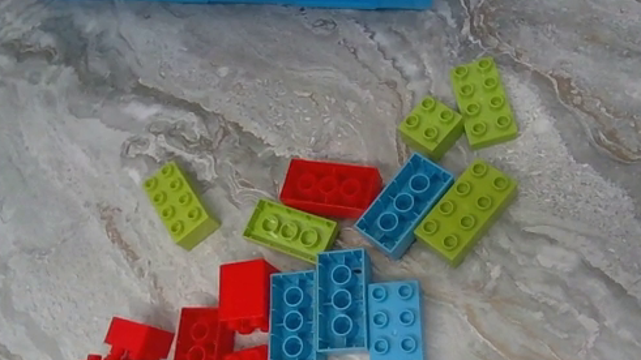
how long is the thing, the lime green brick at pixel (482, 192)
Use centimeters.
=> 6.4 cm end to end.
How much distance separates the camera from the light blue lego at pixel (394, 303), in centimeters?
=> Roughly 30.9 cm from the viewpoint.
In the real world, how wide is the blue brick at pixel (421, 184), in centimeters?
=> I'd put it at 3.1 cm.
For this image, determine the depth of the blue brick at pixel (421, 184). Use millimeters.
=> Around 333 mm.
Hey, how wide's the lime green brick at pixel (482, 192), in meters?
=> Close to 0.033 m.
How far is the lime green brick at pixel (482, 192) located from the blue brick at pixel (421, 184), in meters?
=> It comes to 0.040 m.
